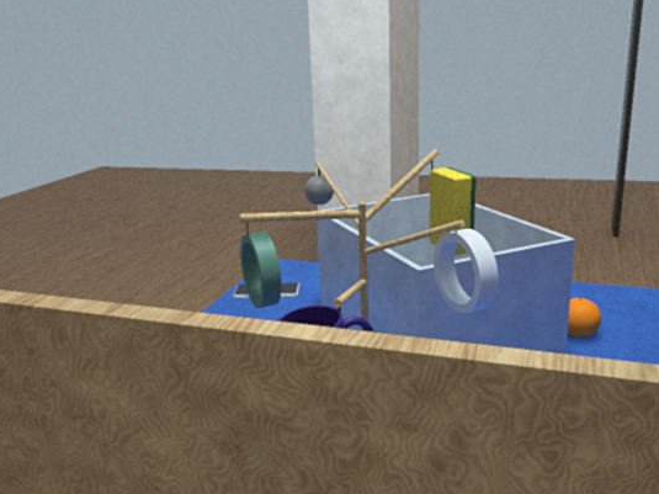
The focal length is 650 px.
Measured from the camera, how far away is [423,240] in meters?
1.446

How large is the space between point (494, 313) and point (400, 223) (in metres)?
0.396

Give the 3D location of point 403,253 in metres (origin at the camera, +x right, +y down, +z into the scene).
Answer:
(0.162, 0.014, 1.434)

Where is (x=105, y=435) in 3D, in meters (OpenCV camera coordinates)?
(-0.167, 0.141, 0.479)

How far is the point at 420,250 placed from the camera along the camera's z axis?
4.759ft

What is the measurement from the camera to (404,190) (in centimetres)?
264.7

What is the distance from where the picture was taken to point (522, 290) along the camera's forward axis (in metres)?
1.077

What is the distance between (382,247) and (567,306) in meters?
0.479

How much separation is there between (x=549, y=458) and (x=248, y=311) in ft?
3.542

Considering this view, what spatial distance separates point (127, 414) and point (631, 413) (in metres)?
0.328

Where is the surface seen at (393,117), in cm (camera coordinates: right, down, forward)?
(23.4, -47.4, 238.3)

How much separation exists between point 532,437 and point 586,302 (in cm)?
92.3

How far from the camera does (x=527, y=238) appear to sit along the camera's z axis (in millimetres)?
1187

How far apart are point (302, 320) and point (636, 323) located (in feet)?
2.742

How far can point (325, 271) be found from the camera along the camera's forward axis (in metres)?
1.337

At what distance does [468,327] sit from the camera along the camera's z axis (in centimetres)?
105.2

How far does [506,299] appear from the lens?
3.506 ft

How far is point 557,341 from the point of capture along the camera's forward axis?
1142mm
